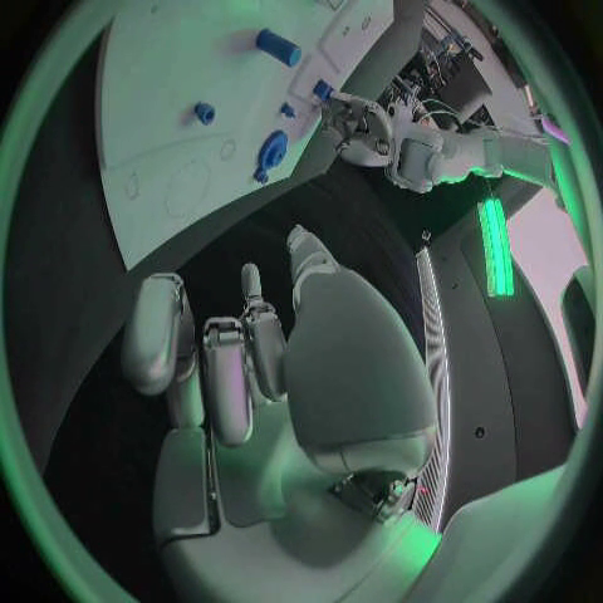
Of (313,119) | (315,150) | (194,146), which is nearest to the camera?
(194,146)

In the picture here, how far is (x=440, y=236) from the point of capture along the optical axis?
2114 millimetres

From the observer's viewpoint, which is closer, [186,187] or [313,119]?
[186,187]

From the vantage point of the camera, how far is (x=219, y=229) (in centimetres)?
31.1

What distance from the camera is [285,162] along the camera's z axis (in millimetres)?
330

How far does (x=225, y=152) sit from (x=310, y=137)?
256mm

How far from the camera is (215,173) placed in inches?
7.22

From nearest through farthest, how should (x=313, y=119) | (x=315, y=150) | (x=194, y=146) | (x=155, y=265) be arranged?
(x=194, y=146)
(x=155, y=265)
(x=313, y=119)
(x=315, y=150)

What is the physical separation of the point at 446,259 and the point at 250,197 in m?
2.66

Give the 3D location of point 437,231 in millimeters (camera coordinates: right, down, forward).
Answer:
(2316, -910, 2122)

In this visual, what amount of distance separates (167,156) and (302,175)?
0.48 meters

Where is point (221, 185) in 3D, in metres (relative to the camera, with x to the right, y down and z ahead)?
(-0.108, -0.135, 0.211)

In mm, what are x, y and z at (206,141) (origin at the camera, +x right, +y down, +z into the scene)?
(-94, -135, 134)

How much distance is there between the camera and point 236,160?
7.81 inches

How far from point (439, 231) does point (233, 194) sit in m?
3.16

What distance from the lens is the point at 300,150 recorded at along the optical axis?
0.34 meters

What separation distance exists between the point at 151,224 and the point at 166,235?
0.04 m

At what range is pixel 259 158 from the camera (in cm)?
23.7

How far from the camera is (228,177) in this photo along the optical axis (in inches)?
8.29

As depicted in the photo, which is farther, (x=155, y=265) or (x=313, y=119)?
(x=313, y=119)

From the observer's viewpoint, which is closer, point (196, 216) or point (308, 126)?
point (196, 216)

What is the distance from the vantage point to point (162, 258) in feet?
0.68

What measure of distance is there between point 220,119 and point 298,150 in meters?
0.26
